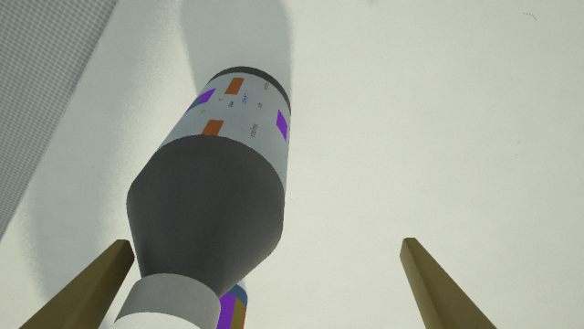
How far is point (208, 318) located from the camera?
0.10m

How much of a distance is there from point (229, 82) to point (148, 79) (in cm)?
7.6

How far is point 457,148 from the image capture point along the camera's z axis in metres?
0.25

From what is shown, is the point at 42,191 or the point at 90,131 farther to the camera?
the point at 42,191

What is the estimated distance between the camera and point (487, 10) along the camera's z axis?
7.93 inches

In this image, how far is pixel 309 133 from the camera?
25.1 cm

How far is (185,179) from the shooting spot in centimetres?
11.8

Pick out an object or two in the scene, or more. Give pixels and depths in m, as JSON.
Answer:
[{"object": "bottle", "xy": [209, 202], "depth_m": 0.116}]

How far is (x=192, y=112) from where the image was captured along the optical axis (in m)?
0.16

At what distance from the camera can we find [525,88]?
0.23 metres

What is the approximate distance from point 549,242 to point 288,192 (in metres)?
0.25

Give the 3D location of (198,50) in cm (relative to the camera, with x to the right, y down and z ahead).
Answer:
(-6.4, -7.7, 21.9)

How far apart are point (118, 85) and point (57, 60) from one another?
1101 millimetres

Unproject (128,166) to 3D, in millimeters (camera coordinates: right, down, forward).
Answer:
(-138, 2, 272)

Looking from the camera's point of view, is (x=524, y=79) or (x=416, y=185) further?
(x=416, y=185)

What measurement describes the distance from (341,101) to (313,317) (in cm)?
26.9

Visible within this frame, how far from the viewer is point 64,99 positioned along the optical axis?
1146mm

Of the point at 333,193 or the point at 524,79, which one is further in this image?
the point at 333,193
